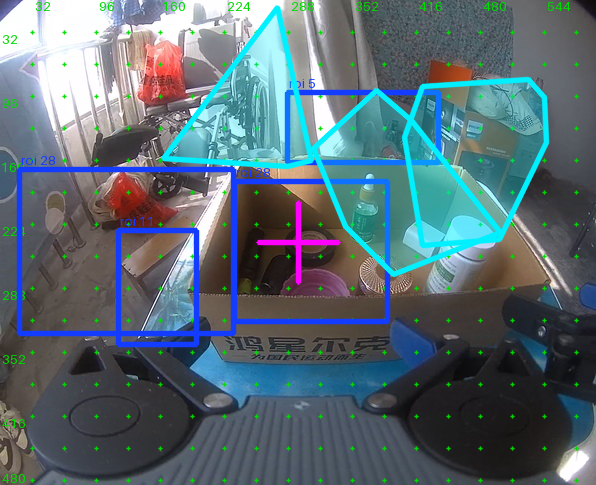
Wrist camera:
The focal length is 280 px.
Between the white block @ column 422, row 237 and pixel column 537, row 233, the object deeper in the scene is pixel column 537, row 233.
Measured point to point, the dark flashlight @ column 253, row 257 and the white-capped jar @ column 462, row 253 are twenty-four centimetres apart.
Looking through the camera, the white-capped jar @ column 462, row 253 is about twenty-four centimetres away.
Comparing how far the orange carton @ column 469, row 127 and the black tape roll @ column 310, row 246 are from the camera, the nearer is the black tape roll.
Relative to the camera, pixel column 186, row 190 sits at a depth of one hundred forty-eight centimetres.
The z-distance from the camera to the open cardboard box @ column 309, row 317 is twenty centimetres.
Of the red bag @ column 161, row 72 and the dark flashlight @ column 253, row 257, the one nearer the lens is the dark flashlight.
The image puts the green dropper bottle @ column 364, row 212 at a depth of thirty-six centimetres.
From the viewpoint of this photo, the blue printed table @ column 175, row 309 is thirty-one centimetres away.
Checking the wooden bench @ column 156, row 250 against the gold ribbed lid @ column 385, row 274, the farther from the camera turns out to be the wooden bench.
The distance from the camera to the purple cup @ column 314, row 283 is thirty-one centimetres.
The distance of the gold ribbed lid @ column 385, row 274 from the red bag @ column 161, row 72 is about one hundred thirty-four centimetres.
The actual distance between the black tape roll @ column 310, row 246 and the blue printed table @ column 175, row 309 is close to nineteen centimetres.
